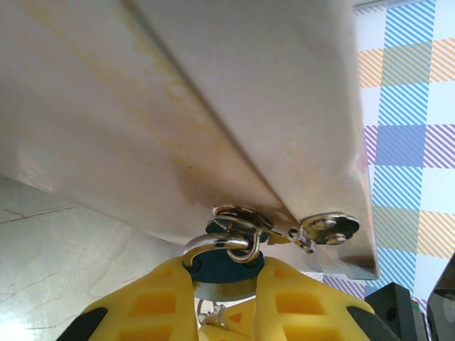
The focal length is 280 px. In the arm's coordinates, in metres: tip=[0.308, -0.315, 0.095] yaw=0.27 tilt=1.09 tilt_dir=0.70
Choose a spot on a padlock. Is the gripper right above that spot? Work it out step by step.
Padlock: at (224, 264)
Spot straight below the gripper: (87, 241)
Offset right in the picture ≈ -0.007 m, ignoring height (the point only appears right of the landing spot because of the viewpoint)
Offset up in the picture ≈ 0.008 m, ignoring height (the point only appears below the landing spot because of the viewpoint)
Picture right, in the arm's axes = (cos(yaw), sin(yaw)) = (cos(0.27), sin(0.27)) = (0.964, 0.267)
Picture up, in the arm's axes = (-sin(yaw), cos(yaw)) = (-0.267, 0.964)
Move = offset right × picture right + offset up × picture up = -0.007 × (0.964, 0.267) + 0.008 × (-0.267, 0.964) = (-0.009, 0.006) m
Target = tip + move = (0.308, -0.315) + (-0.009, 0.006) = (0.299, -0.309) m
Length of the move = √((-0.009)² + 0.006²) = 0.011 m
Lined up (within 0.02 m)? 0.011 < 0.02, so yes
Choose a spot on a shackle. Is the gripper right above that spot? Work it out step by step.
Shackle: at (220, 245)
Spot straight below the gripper: (87, 241)
Offset right in the picture ≈ -0.014 m, ignoring height (the point only appears right of the landing spot because of the viewpoint)
Offset up in the picture ≈ 0.016 m
Picture right, in the arm's axes = (cos(yaw), sin(yaw)) = (cos(0.27), sin(0.27)) = (0.964, 0.267)
Picture up, in the arm's axes = (-sin(yaw), cos(yaw)) = (-0.267, 0.964)
Move = offset right × picture right + offset up × picture up = -0.014 × (0.964, 0.267) + 0.016 × (-0.267, 0.964) = (-0.018, 0.012) m
Target = tip + move = (0.308, -0.315) + (-0.018, 0.012) = (0.290, -0.303) m
Length of the move = √((-0.018)² + 0.012²) = 0.022 m
Lined up (within 0.02 m)? 0.022 ≥ 0.02, so no
